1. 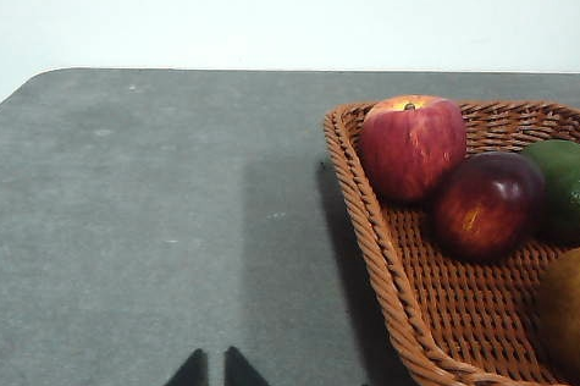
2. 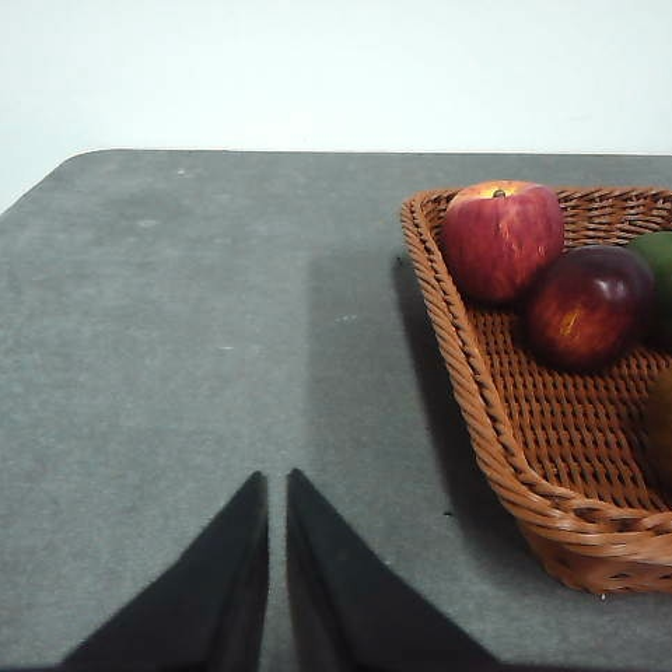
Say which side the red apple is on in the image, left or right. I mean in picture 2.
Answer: right
